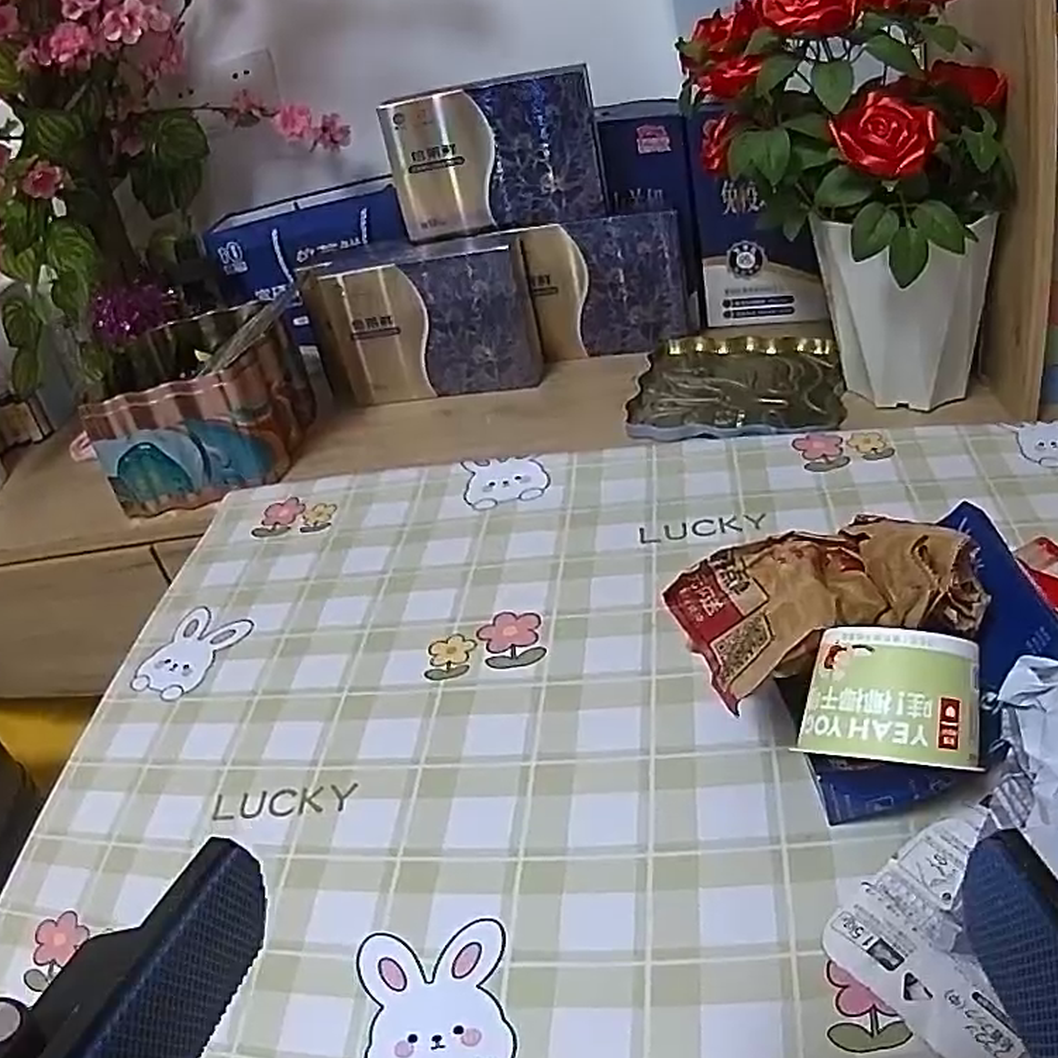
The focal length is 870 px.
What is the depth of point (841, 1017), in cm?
33.4
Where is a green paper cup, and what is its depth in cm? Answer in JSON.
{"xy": [891, 695], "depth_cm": 33.0}
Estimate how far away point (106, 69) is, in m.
0.722
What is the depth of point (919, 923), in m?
0.350
